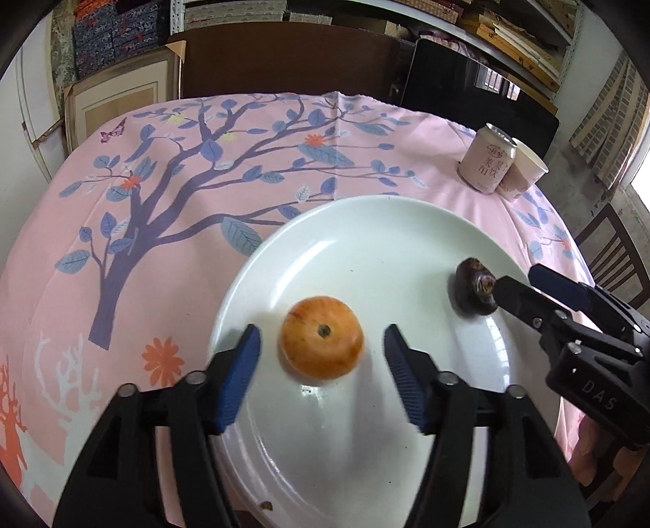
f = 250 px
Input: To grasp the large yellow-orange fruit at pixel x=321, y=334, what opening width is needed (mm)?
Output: About 42 millimeters across.
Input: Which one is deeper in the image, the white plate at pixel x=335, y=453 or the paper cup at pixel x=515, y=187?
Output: That would be the paper cup.
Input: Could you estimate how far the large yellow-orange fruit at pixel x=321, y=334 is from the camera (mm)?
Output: Depth: 117 millimeters.
